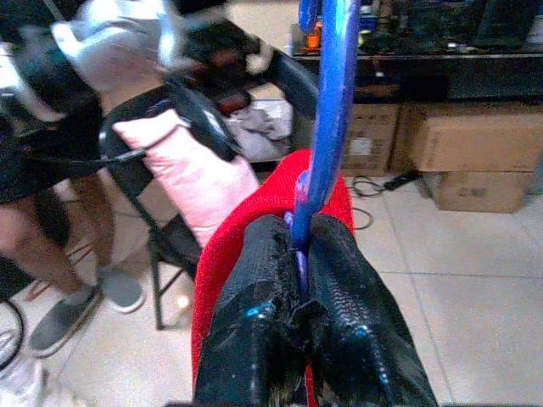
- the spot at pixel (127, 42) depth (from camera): 0.25 metres.
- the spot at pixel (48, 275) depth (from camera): 1.00 metres.
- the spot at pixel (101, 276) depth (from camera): 1.19 metres.
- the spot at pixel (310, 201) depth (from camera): 0.07 metres.
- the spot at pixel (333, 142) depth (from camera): 0.06 metres.
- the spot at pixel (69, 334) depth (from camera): 1.07 metres.
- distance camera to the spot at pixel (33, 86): 0.26 metres.
